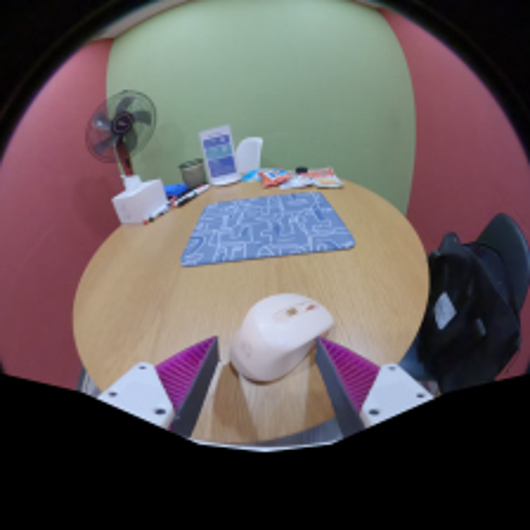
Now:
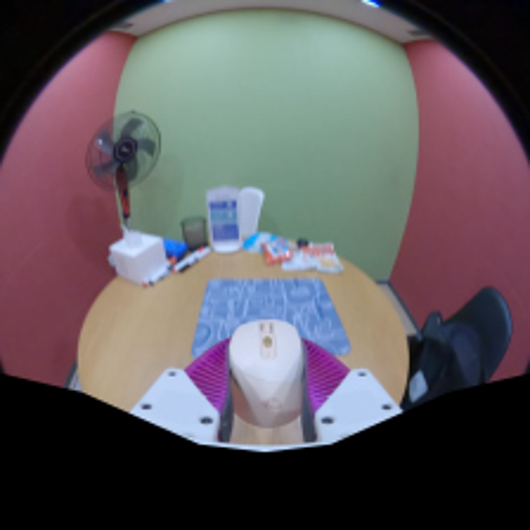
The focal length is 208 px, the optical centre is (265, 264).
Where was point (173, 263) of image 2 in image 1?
[173, 200]
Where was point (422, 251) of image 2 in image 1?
[433, 192]
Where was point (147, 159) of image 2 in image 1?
[145, 128]
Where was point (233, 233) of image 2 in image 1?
[229, 166]
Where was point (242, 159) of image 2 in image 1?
[238, 114]
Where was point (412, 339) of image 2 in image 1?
[430, 256]
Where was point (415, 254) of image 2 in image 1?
[426, 195]
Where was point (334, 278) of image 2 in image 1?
[334, 191]
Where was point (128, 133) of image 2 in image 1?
[123, 109]
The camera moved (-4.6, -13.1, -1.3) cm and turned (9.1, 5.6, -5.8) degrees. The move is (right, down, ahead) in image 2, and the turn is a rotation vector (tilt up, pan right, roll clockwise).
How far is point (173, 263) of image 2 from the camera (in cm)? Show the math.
Match in image 1: (173, 200)
Lens distortion: too large to triangulate
Depth ≈ 57.7 cm
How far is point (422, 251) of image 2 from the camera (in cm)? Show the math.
Match in image 1: (433, 192)
Lens distortion: too large to triangulate
Depth ≈ 125.9 cm
